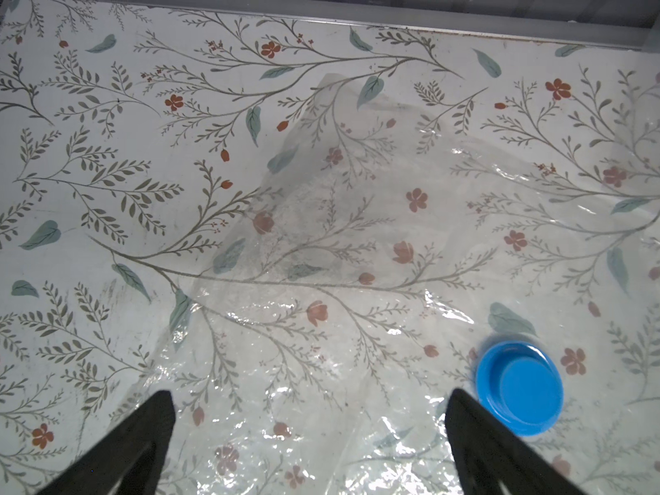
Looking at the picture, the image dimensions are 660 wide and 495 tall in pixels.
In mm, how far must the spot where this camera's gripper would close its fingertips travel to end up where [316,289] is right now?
106

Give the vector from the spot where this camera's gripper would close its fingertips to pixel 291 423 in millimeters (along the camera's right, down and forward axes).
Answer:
(-19, 59, 86)

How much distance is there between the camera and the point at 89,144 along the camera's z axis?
0.707 ft

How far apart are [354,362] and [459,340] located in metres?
0.072

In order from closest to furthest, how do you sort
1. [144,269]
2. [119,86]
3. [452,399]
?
[452,399], [144,269], [119,86]

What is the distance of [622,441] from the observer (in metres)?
0.189

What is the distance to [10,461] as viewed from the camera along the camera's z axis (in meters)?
0.169

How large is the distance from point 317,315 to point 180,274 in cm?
10.5

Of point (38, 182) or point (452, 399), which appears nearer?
point (452, 399)

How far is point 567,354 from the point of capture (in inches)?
7.77

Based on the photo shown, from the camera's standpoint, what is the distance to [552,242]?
0.693 ft

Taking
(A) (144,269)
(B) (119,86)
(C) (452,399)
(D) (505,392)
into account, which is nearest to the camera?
(C) (452,399)

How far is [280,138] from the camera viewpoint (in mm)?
221

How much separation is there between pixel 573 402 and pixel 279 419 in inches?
7.49

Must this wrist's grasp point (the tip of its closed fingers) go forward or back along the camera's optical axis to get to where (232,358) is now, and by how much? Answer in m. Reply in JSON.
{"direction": "forward", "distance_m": 0.092}

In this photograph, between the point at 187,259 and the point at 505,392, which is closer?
the point at 505,392

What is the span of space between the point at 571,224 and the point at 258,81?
0.861ft

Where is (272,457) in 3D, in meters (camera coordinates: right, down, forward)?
(-0.038, 0.127, 0.177)

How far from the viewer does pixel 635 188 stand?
0.728 ft

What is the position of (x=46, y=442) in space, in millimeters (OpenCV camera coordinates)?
(-193, 124, 172)

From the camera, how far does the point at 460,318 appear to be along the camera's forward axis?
198 mm

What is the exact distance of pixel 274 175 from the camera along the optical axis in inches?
8.45

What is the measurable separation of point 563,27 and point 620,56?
0.049m

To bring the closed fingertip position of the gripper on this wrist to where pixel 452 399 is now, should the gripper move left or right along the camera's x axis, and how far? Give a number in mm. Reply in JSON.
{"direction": "right", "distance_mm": 48}

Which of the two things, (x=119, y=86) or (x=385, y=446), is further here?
(x=119, y=86)

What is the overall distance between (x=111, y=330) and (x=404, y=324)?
0.685ft

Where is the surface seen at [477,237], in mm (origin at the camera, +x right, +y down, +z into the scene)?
(105, -7, 210)
